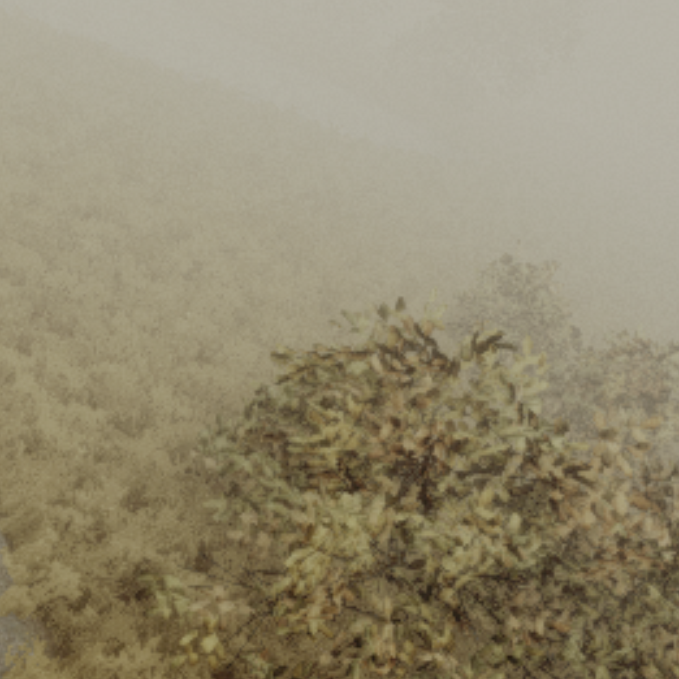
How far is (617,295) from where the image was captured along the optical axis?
25306 mm

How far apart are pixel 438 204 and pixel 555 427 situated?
65.3 feet

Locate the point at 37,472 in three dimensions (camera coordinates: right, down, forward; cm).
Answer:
(-289, 126, 765)

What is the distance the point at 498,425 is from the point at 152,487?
3.66 m

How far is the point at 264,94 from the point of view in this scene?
106 ft

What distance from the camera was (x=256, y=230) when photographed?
16317mm

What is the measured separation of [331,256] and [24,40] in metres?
11.9

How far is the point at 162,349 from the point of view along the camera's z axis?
1044 centimetres

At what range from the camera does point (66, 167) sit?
14.7 metres

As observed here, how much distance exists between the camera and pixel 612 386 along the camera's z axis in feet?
40.3

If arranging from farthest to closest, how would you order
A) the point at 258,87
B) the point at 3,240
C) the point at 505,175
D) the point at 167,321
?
the point at 505,175 → the point at 258,87 → the point at 3,240 → the point at 167,321

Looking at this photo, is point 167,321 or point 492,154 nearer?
point 167,321

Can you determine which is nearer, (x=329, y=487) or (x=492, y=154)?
(x=329, y=487)

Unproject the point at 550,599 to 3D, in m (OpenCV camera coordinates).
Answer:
(1.75, 2.21, 7.41)

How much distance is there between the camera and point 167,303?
1204cm

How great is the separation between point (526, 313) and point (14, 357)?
29.0ft

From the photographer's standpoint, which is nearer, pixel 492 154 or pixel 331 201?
pixel 331 201

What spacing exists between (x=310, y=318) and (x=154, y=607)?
25.5 ft

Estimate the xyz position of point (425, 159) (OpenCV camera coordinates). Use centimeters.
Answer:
(286, -635, 2978)

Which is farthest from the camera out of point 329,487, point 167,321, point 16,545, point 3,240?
point 3,240
